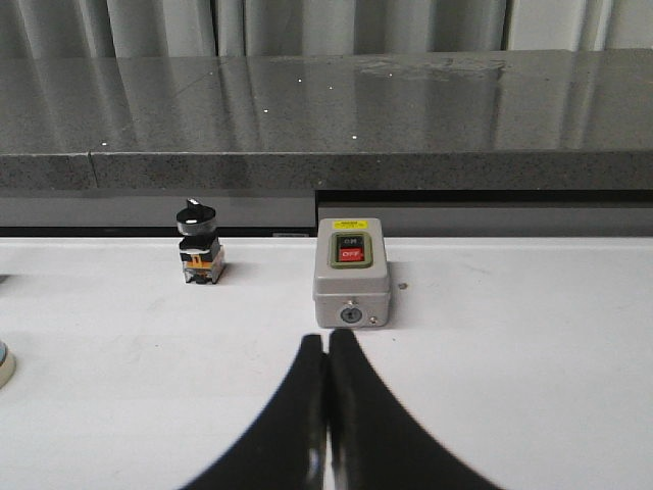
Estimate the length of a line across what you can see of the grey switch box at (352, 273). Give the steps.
Physical size ~ 5.6 cm
Edge pixels: (314, 273), (389, 273)
Size in the image = 389 - 314 = 75 px
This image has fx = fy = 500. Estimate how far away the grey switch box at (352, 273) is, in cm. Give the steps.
Distance from the camera = focal length * physical size / size in the image = 500 * 5.6 / 75 = 37.3 cm
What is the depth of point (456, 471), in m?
0.06
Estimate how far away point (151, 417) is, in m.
0.33
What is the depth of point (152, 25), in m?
1.05
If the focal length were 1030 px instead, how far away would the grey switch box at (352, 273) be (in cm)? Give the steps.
Distance from the camera = focal length * physical size / size in the image = 1030 * 5.6 / 75 = 76.9 cm
